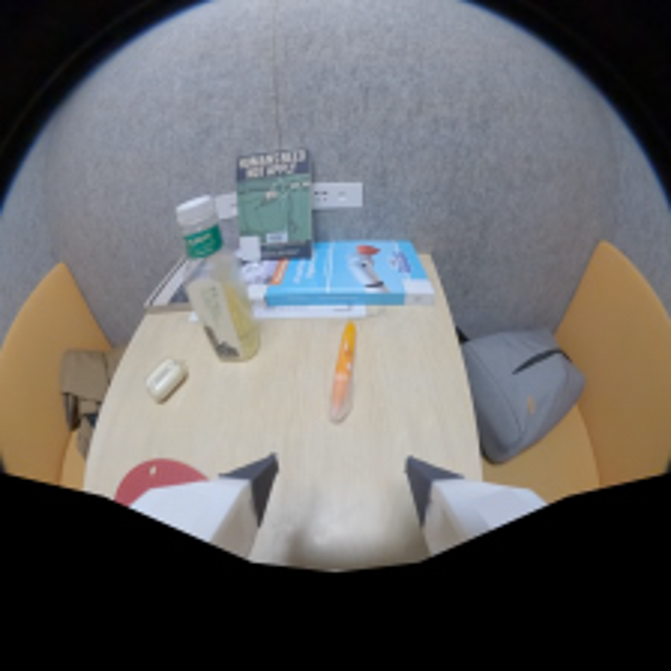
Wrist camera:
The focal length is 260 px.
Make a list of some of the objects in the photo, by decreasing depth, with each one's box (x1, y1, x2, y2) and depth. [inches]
1. white power outlet: [216, 192, 237, 219]; 17.7 in
2. white power outlet: [312, 183, 362, 210]; 17.4 in
3. blue book: [249, 240, 434, 306]; 16.6 in
4. gray backpack: [461, 330, 584, 464]; 16.0 in
5. green book: [237, 150, 312, 261]; 15.8 in
6. orange pen: [330, 321, 356, 422]; 10.6 in
7. clear plastic bottle: [177, 195, 261, 362]; 9.8 in
8. red round coaster: [114, 458, 207, 506]; 7.6 in

